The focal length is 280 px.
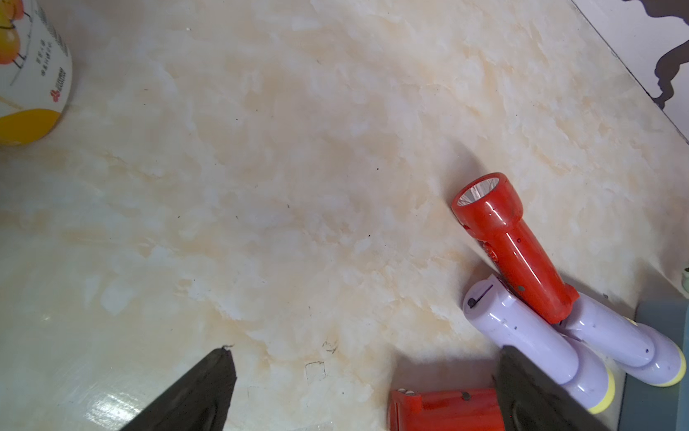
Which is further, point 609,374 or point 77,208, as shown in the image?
point 609,374

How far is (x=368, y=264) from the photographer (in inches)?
7.80

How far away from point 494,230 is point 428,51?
15.9 centimetres

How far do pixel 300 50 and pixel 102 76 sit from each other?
0.12m

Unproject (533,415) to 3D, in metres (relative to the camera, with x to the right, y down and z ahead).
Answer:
(0.052, 0.051, 0.075)

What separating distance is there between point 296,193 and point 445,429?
6.35 inches

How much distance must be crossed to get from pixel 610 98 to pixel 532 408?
41.9cm

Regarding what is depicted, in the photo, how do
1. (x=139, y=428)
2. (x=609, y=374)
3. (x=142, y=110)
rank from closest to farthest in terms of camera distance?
1. (x=139, y=428)
2. (x=142, y=110)
3. (x=609, y=374)

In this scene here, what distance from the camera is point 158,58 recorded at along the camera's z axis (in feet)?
0.57

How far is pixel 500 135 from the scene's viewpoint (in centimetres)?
25.6

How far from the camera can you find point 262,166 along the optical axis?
7.29 inches

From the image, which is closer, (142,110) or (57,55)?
(57,55)

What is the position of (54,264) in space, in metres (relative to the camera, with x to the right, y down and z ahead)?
(-0.145, 0.023, 0.148)

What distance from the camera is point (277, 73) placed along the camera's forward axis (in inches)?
7.77

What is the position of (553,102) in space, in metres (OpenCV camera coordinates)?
(0.228, -0.115, 0.288)

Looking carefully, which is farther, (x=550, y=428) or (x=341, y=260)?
(x=341, y=260)

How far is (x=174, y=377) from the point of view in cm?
15.6

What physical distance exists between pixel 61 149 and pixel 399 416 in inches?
9.27

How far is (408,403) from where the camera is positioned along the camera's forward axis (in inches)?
6.64

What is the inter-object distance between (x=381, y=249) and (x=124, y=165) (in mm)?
164

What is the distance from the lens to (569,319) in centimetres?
22.1

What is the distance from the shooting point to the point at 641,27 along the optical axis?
34.1cm

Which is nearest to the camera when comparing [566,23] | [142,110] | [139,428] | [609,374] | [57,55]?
[139,428]
